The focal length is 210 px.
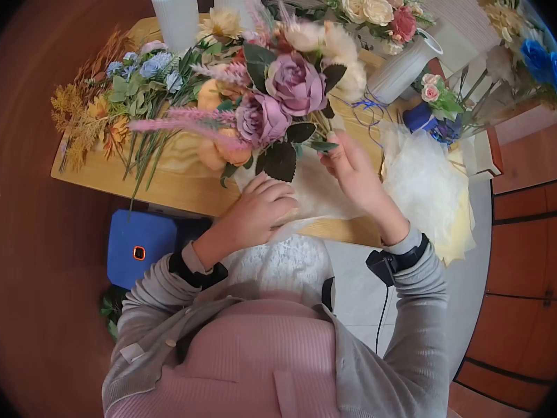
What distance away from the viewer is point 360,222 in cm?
40.4

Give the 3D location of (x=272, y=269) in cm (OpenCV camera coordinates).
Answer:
(-1.3, 13.3, 45.5)

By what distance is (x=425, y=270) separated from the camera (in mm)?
267

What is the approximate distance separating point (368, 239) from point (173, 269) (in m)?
0.369

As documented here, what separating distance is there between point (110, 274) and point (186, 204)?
0.533 metres

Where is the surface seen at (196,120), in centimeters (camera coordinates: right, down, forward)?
(-6.7, -7.2, 15.4)

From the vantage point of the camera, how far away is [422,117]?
42.1 centimetres

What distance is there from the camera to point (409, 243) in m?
0.270

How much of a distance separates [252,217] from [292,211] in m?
0.097

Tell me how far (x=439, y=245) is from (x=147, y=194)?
69.5 cm

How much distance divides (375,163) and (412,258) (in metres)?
0.238

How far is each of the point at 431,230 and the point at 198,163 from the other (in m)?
0.518

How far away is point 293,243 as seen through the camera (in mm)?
524

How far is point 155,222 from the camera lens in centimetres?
61.6

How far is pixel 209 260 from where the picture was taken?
313 mm

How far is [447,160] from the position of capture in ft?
1.463

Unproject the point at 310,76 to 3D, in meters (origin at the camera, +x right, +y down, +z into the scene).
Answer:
(0.024, -0.099, 0.136)

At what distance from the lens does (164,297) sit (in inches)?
11.41
